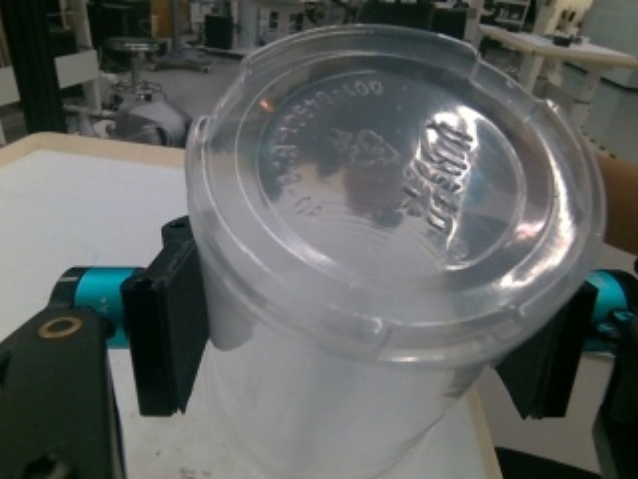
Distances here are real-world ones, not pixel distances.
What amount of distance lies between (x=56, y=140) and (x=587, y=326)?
725mm

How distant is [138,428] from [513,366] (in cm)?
22.2

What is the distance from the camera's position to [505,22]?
123.42 inches

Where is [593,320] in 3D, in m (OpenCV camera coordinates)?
(0.052, 0.015, 0.084)

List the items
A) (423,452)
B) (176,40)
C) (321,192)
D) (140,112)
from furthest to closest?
(176,40) → (140,112) → (423,452) → (321,192)

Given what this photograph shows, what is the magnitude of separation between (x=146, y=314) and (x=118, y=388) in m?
0.22

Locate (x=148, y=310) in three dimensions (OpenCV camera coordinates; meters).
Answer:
(-0.030, 0.012, 0.074)

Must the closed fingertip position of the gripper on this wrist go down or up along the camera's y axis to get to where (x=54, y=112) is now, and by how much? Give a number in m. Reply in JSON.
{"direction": "up", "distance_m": 0.379}

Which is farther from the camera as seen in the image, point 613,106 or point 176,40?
point 613,106

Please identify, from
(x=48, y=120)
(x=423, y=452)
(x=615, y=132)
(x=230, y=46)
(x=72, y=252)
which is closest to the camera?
(x=423, y=452)

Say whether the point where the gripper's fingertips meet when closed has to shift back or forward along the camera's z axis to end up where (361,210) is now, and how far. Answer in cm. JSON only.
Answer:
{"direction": "back", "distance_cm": 4.4}

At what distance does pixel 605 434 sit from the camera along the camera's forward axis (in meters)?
0.07

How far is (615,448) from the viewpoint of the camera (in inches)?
2.78

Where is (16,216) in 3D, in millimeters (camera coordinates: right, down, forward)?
(-299, -23, 412)

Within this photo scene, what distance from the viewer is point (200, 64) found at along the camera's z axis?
3763 millimetres

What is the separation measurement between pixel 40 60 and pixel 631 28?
5.18m

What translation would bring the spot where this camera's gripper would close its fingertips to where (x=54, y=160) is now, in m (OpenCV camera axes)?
(-0.340, -0.107, 0.417)

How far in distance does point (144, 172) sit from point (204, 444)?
38.8cm

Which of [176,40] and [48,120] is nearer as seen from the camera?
[48,120]

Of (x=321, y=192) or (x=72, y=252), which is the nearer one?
(x=321, y=192)

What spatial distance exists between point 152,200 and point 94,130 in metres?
2.02

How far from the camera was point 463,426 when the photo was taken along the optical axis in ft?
0.91

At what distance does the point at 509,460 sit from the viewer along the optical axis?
44.9 centimetres

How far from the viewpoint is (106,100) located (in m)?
2.62

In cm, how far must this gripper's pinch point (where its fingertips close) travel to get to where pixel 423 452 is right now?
19.5

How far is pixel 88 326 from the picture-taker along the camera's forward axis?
6.8cm

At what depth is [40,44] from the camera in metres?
1.14
